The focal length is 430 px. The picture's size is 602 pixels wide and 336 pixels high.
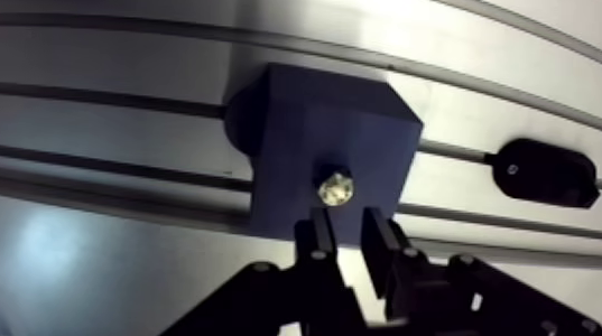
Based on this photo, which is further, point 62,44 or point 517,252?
point 517,252

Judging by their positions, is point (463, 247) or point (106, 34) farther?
point (463, 247)

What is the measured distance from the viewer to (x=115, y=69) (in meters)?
0.24

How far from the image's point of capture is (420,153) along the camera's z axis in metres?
0.29

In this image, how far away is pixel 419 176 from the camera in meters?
0.29

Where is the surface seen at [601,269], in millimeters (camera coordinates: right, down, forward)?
(300, 96, 342)

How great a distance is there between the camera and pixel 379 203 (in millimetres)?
219

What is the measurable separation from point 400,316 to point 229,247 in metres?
0.19

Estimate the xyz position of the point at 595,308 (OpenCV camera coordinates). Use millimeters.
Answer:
(324, 147, 369)

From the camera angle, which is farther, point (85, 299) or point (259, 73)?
point (85, 299)

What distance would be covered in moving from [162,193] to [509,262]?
0.917ft

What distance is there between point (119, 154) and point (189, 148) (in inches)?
1.94

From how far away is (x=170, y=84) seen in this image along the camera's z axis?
0.829 ft

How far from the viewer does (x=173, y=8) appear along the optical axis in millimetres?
232

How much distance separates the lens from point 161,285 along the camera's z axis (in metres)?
0.31

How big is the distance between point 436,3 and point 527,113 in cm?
10.6

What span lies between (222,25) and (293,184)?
4.21 inches

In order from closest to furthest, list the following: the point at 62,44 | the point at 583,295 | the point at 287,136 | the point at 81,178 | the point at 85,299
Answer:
the point at 287,136 < the point at 62,44 < the point at 81,178 < the point at 85,299 < the point at 583,295

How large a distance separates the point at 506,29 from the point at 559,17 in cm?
4.7

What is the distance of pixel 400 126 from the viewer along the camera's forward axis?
0.659ft

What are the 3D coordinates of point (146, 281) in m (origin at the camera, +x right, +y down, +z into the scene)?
(-0.119, 0.088, 0.310)

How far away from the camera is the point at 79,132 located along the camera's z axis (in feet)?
0.86

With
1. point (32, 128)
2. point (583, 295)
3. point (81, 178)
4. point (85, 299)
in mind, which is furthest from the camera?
point (583, 295)
